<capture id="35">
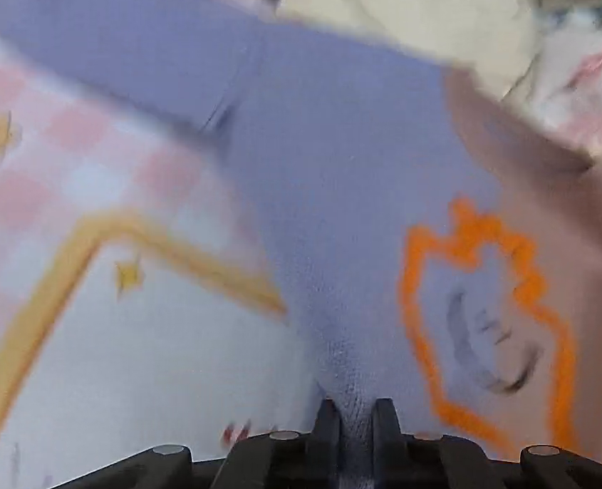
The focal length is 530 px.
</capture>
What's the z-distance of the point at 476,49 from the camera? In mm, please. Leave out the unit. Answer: 430
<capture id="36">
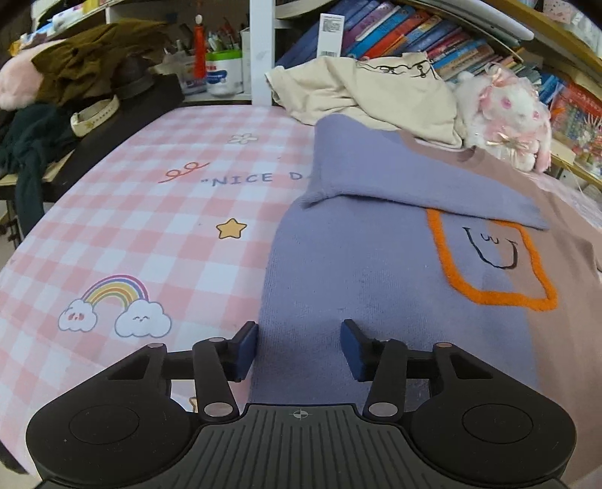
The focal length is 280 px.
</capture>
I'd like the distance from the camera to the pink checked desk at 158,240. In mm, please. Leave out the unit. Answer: 218
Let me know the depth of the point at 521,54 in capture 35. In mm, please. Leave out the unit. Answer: 431
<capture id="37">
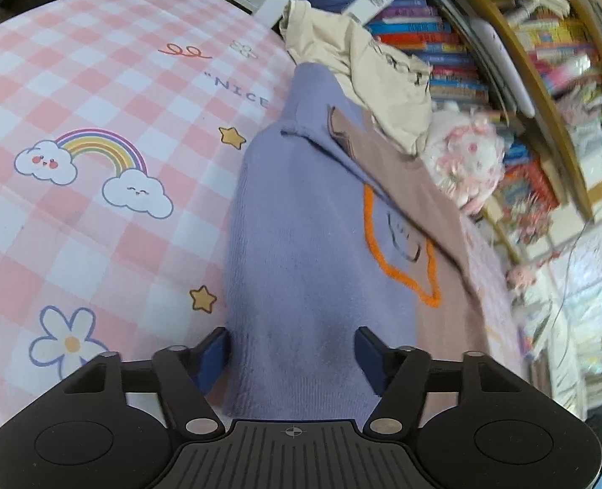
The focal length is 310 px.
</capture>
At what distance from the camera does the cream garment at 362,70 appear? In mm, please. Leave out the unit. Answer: 461
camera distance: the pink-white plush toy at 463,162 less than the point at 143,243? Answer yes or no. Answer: No
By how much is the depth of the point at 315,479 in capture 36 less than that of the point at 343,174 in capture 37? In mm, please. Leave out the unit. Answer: 278
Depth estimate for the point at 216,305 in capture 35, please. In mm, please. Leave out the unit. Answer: 214
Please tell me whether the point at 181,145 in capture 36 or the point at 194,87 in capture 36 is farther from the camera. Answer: point at 194,87 in capture 36
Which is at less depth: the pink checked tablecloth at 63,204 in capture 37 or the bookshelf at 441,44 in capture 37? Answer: pink checked tablecloth
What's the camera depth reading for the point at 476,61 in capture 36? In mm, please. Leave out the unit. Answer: 376
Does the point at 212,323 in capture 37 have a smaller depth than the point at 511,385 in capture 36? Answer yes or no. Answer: No
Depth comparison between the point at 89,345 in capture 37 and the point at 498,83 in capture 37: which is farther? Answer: point at 498,83 in capture 37
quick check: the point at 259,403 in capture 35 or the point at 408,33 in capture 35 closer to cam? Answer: point at 259,403 in capture 35
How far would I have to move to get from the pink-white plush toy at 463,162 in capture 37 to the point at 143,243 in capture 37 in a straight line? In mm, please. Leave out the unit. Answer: 557
